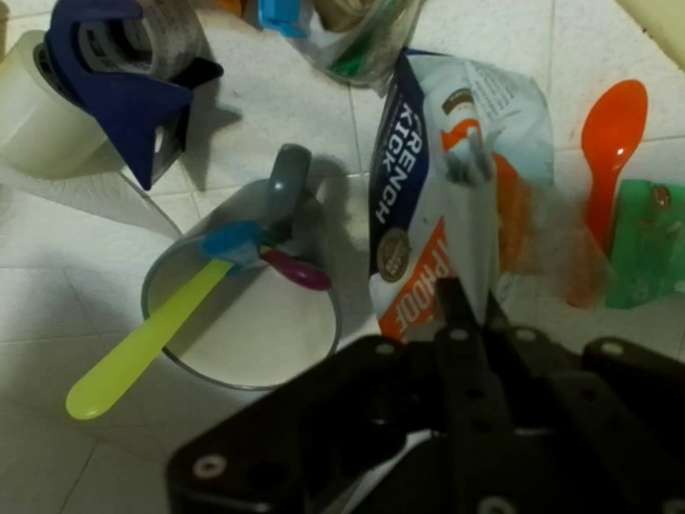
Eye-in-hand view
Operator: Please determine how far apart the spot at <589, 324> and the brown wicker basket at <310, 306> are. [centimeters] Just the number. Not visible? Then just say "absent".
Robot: absent
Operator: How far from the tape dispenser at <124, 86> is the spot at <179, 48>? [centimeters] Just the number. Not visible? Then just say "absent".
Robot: 3.4
